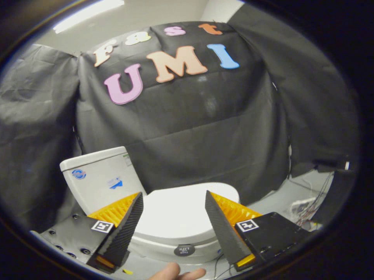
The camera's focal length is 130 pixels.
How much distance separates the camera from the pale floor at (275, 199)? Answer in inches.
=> About 24.1 inches from the camera.
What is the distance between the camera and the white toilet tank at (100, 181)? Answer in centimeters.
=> Maybe 36.1 centimeters.
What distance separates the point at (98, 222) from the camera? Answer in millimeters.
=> 54 millimeters.
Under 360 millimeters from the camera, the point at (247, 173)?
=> no
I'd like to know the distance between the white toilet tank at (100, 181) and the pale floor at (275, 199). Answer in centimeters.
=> My estimate is 98.8 centimeters.
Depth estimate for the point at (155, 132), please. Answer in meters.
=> The point at (155, 132) sits about 0.747 meters away.
